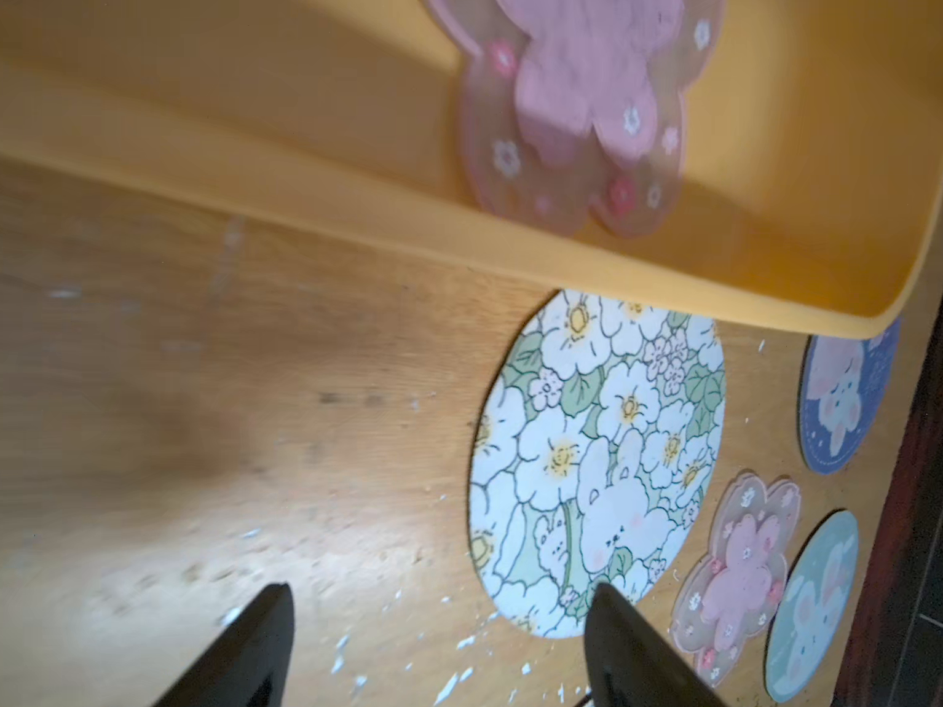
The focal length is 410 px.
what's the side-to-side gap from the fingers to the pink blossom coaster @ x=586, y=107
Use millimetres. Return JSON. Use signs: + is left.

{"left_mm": -60}

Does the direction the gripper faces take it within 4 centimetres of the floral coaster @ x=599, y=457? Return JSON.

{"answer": false}

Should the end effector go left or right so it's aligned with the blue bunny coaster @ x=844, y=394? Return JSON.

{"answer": "right"}

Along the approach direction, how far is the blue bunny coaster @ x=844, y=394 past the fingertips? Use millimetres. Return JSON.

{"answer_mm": 227}

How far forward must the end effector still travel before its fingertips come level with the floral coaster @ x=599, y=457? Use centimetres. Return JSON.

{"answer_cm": 9.6}

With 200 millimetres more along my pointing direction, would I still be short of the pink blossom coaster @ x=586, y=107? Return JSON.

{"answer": false}

